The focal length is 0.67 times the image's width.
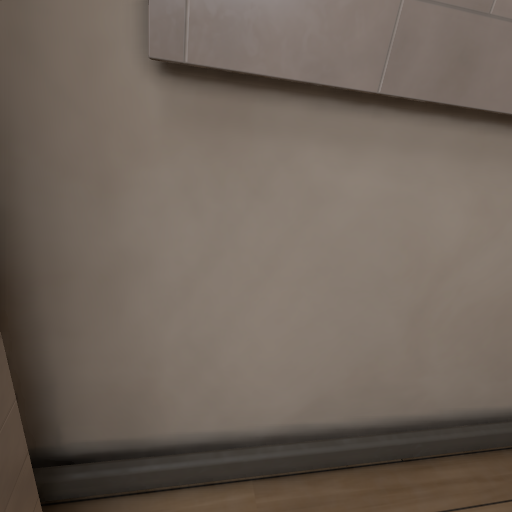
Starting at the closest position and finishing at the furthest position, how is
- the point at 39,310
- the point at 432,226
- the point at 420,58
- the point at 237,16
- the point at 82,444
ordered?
the point at 237,16
the point at 420,58
the point at 39,310
the point at 432,226
the point at 82,444

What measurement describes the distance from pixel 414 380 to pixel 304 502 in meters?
0.41

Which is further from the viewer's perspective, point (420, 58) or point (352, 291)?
point (352, 291)

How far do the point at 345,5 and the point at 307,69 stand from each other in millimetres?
87

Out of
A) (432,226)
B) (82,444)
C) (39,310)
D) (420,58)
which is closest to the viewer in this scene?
(420,58)

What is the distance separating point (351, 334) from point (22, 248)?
681 millimetres

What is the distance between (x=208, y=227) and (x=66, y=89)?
29.0 centimetres

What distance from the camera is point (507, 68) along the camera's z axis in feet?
1.76

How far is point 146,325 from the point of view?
690 mm

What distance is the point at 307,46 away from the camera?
46.8 centimetres

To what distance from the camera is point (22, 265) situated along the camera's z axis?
1.929 ft

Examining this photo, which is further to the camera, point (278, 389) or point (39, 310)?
point (278, 389)

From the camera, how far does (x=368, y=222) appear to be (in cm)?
68.3

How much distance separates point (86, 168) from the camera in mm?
539

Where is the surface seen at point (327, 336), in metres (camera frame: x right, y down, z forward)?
(0.164, 0.185, 0.799)

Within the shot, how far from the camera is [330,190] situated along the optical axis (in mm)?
636

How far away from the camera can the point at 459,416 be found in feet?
3.46

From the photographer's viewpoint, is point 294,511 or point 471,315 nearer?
point 294,511

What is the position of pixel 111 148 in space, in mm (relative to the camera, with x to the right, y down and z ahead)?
(-221, -165, 533)

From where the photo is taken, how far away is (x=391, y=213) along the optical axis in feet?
2.24

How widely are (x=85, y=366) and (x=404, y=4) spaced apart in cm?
81.9

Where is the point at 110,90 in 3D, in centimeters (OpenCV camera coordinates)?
(-20.8, -23.7, 49.9)

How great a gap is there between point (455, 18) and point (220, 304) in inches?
23.46
